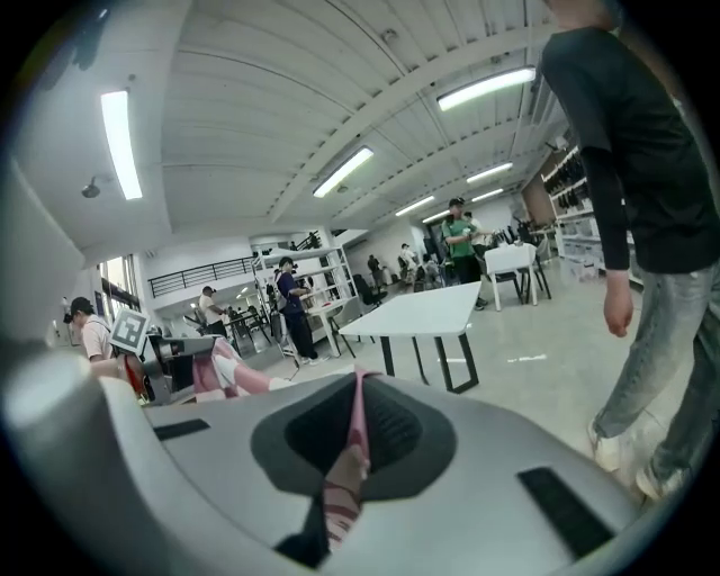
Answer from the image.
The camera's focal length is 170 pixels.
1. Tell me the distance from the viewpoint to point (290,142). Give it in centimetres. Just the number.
164.9
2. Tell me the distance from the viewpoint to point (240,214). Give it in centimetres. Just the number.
272.0
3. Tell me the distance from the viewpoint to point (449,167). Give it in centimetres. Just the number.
330.0
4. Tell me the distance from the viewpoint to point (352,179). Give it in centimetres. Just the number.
305.5
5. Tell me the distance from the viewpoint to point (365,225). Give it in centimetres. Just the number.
519.3
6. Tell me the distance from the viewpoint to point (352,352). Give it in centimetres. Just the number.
222.0
